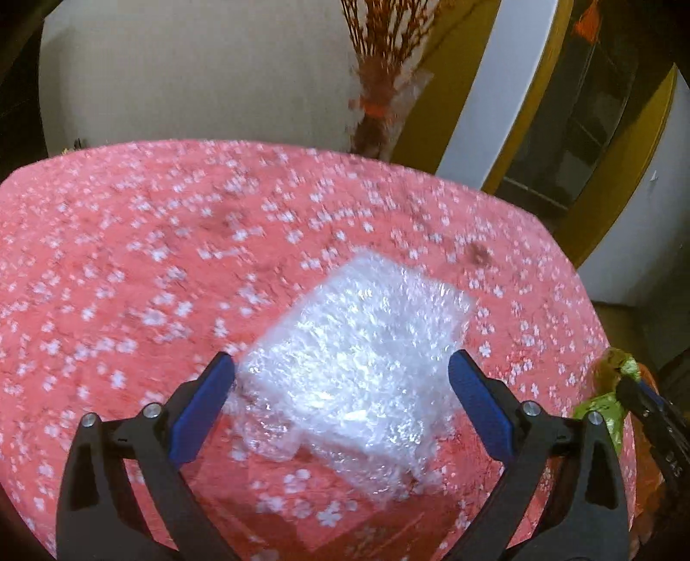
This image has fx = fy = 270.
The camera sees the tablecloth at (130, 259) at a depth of 0.14 meters.
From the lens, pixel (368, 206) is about 0.24 meters away.
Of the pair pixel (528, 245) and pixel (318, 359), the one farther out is pixel (528, 245).
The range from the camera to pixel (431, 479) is 0.10 meters.
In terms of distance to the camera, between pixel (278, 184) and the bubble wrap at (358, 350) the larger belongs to pixel (278, 184).
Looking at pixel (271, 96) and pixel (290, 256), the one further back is pixel (271, 96).
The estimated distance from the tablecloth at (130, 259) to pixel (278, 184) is 0.15 meters.
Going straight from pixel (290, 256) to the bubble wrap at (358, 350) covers 0.08 meters.
